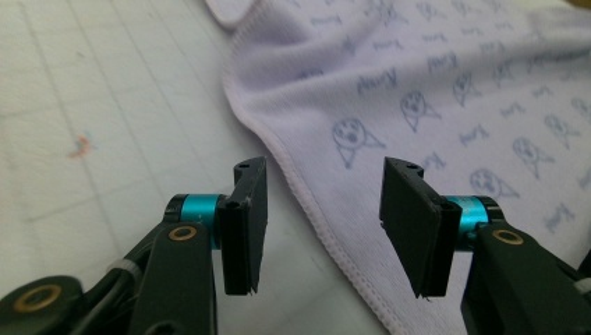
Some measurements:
Work out whether point (x=24, y=64) or point (x=573, y=225) is the more distant one.
point (x=573, y=225)
Is point (x=496, y=136) less than 18 in out from the lens? Yes or no?
Yes
Give me the depth of point (x=282, y=71). Answer in inches. Leave out the unit.
6.2
Order point (x=298, y=285) and point (x=28, y=18) by distance to the camera: which is closest?
point (x=298, y=285)
